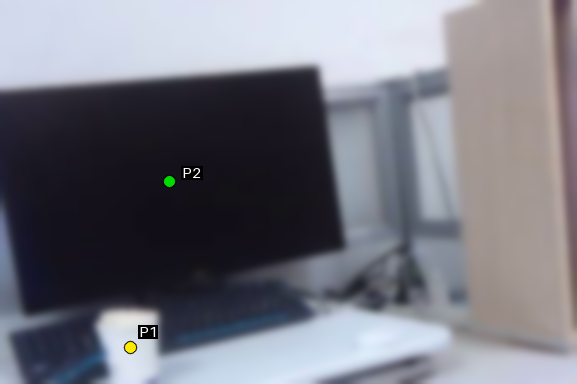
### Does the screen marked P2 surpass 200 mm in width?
Yes.

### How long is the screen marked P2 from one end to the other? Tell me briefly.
It's 534 mm long.

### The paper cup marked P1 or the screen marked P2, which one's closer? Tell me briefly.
Pretty sure it's the paper cup.

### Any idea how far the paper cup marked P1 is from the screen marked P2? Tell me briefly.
367 mm

